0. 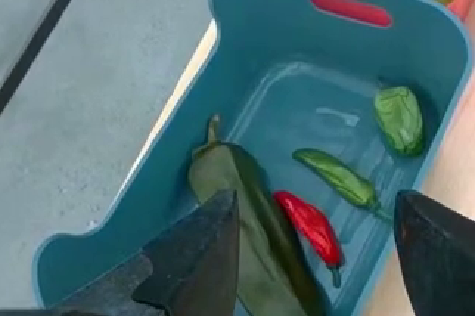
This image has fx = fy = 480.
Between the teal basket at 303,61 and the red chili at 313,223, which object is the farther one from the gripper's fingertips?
the teal basket

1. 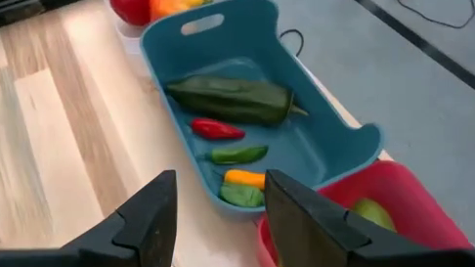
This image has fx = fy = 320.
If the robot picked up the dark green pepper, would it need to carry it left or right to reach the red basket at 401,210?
right

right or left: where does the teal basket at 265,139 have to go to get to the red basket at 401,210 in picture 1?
right

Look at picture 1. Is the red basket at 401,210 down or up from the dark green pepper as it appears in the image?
down

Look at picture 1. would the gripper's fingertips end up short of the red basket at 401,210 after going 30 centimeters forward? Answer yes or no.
no

